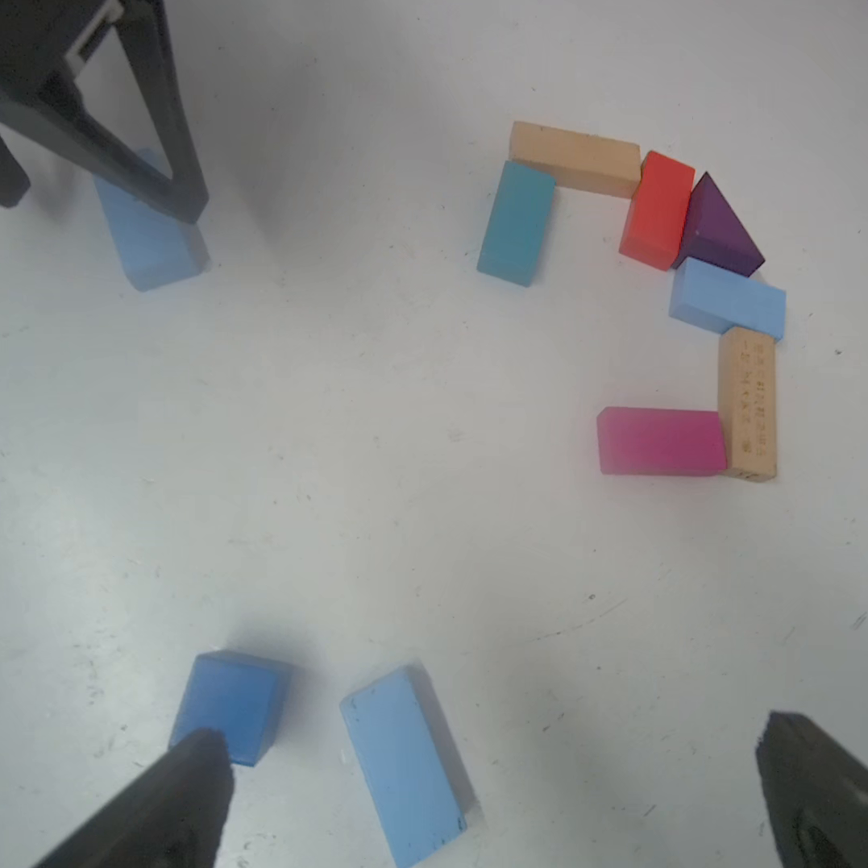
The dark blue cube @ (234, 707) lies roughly 5.0 in from the fingertips.
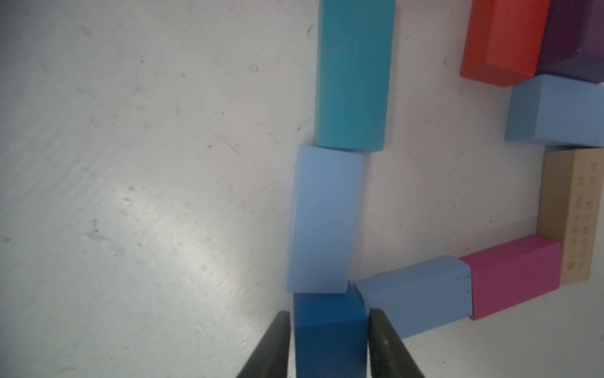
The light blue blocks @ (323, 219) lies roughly 1.6 in from the fingertips.
